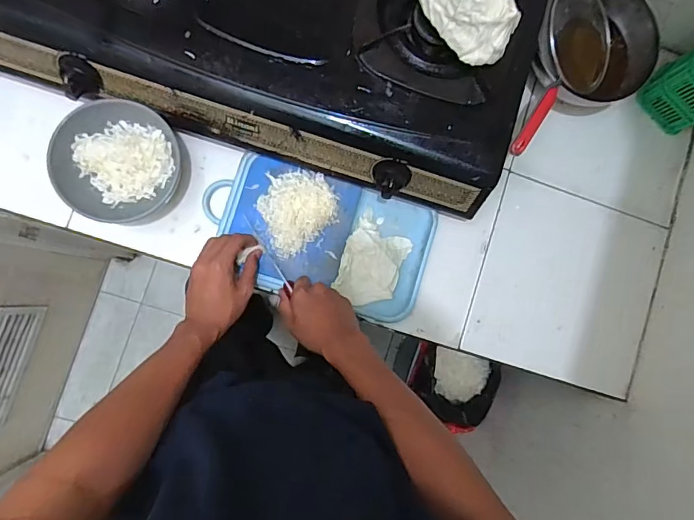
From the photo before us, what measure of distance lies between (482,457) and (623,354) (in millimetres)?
488

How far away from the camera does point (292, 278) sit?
26.35 inches

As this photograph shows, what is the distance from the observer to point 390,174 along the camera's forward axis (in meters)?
0.631

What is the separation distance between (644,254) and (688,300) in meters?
0.116

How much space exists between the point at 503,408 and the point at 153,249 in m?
0.832

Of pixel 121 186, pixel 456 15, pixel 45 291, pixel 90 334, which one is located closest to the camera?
pixel 456 15

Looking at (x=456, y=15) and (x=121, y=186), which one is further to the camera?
(x=121, y=186)

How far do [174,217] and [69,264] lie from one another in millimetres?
678

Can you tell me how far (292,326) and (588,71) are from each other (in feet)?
1.931

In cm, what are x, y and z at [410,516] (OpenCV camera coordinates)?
(4.9, 19.7, 34.7)

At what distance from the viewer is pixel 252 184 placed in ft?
2.235

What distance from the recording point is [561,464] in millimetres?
865

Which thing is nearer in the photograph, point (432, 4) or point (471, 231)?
point (432, 4)

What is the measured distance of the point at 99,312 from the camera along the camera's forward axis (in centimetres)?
142.8

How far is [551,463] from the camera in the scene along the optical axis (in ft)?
2.927

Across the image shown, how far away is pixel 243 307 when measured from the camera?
612mm

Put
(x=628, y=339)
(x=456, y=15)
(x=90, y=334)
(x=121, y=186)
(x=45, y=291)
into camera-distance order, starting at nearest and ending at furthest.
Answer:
(x=456, y=15) < (x=121, y=186) < (x=628, y=339) < (x=45, y=291) < (x=90, y=334)

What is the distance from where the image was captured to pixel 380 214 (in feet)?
2.328

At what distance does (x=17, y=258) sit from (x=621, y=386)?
1.195m

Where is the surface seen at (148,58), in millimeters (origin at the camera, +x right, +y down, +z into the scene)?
(-245, -250, 593)

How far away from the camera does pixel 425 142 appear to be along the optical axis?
1.983 feet

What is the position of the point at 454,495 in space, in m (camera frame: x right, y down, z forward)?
(0.093, 0.202, 0.387)
